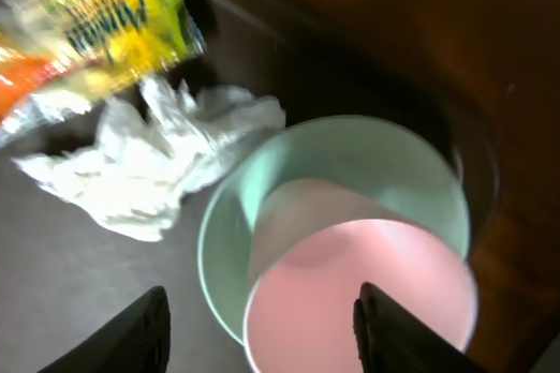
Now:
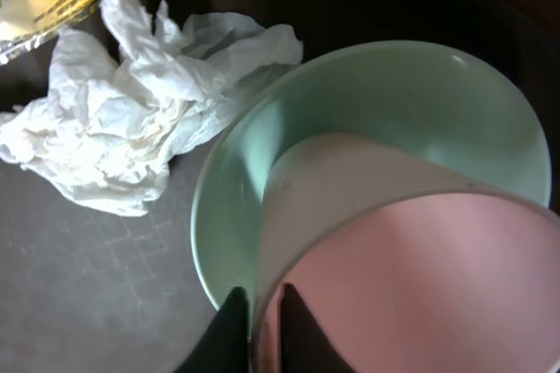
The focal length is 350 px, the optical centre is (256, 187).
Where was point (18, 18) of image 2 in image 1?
[77, 91]
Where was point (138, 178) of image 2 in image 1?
[157, 211]
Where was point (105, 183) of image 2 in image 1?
[131, 214]
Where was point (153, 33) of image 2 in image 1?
[178, 106]
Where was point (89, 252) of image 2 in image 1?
[108, 272]
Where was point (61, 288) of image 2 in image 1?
[81, 304]
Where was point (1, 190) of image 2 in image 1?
[42, 218]
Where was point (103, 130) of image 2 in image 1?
[134, 173]
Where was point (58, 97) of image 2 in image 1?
[104, 148]
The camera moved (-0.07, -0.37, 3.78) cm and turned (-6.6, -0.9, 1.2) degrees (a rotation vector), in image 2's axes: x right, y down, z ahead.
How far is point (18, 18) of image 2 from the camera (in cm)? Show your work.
In image 1: (77, 91)
Lens distortion: small
Without the rotation = (77, 91) rotated by (6.6, 0.9, -1.2) degrees = (75, 51)
Shift in x = 75 - 18 = 57 px
Pixels from centre = 75 - 256 = -181 px
Depth = (focal length * move right - pixels from centre * move ahead) / shift = (350 * (-0.07) - (-181) * 3.78) / 57 = (-24.5 - (-684.18)) / 57 = 659.68 / 57 = 11.6 cm
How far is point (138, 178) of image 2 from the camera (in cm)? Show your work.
In image 1: (157, 211)
Lens distortion: small
Without the rotation = (157, 211) rotated by (6.6, 0.9, -1.2) degrees = (163, 173)
Shift in x = 163 - 138 = 25 px
Pixels from centre = 163 - 256 = -93 px
Depth = (focal length * move right - pixels from centre * move ahead) / shift = (350 * (-0.07) - (-93) * 3.78) / 25 = (-24.5 - (-351.54)) / 25 = 327.04 / 25 = 13.1 cm
